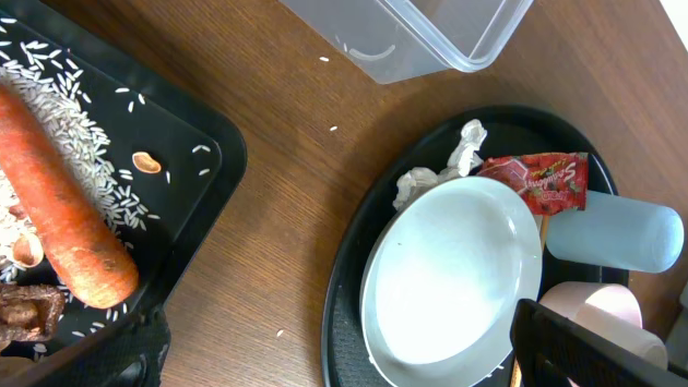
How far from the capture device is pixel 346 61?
0.264 meters

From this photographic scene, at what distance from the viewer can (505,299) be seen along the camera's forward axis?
336 mm

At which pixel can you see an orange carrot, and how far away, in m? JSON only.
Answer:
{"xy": [63, 200], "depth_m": 0.178}

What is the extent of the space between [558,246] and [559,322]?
33.0cm

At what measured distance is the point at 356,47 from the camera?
0.235 m

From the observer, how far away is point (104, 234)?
0.614 ft

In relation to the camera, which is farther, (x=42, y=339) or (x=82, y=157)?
(x=82, y=157)

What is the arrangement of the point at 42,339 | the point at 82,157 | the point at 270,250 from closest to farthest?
the point at 42,339, the point at 82,157, the point at 270,250

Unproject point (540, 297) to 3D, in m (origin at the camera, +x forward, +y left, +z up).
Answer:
(0.366, -0.204, -0.108)

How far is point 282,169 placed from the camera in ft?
0.820

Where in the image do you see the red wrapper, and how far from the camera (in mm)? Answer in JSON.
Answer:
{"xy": [542, 180], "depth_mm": 324}

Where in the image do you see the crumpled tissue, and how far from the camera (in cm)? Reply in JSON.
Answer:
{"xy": [464, 157], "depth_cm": 27.5}

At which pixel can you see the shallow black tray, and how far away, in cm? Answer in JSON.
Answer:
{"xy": [191, 203], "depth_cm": 22.4}

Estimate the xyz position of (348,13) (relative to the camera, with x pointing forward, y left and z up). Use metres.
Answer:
(0.202, -0.003, 0.103)

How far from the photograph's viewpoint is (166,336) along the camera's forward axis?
0.314ft

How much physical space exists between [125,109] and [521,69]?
1.094ft

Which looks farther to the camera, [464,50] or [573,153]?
[573,153]

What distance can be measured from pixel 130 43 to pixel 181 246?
12.6 centimetres

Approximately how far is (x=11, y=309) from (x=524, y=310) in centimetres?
23.1

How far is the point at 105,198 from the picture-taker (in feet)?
0.668

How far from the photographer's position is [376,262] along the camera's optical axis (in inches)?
10.41
